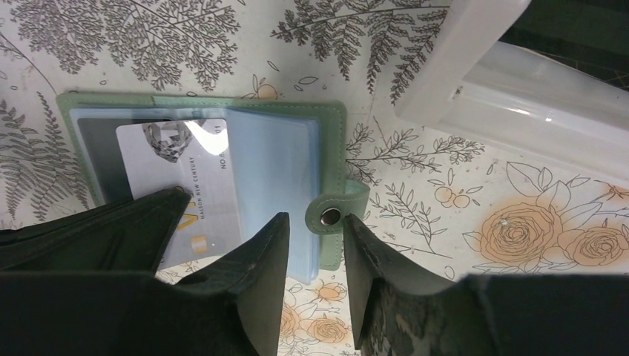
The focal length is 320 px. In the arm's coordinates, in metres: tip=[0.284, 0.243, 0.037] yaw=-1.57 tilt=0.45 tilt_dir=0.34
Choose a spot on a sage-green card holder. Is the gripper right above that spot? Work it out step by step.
Sage-green card holder: pixel (341, 200)
Where the gripper would land: (315, 221)
Offset right in the image: about 0.012 m
Offset up in the image: about 0.009 m
Image right, in the arm's axes = (cos(yaw), sin(yaw)) = (cos(-1.57), sin(-1.57)) = (0.001, -1.000)
Image up, in the arm's axes = (-sin(yaw), cos(yaw)) = (1.000, 0.001)
Move = offset right * image right + offset up * image up = 0.012 * (0.001, -1.000) + 0.009 * (1.000, 0.001) = (0.009, -0.012) m
New position = tip + move = (0.284, 0.243) + (0.009, -0.012) = (0.293, 0.231) m
Length of the move = sqrt(0.009^2 + (-0.012)^2) = 0.015 m
Lined up (within 0.02 m)? 0.015 < 0.02, so yes
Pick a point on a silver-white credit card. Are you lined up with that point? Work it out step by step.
Silver-white credit card: pixel (176, 151)
Where the gripper would land: (315, 221)
Offset right in the image: about -0.078 m
Offset up in the image: about 0.022 m
Image right, in the arm's axes = (cos(yaw), sin(yaw)) = (cos(-1.57), sin(-1.57)) = (0.001, -1.000)
Image up, in the arm's axes = (-sin(yaw), cos(yaw)) = (1.000, 0.001)
Move = offset right * image right + offset up * image up = -0.078 * (0.001, -1.000) + 0.022 * (1.000, 0.001) = (0.022, 0.078) m
New position = tip + move = (0.284, 0.243) + (0.022, 0.078) = (0.306, 0.321) m
Length of the move = sqrt(0.022^2 + 0.078^2) = 0.081 m
Lined up (within 0.02 m)? 0.081 >= 0.02, so no
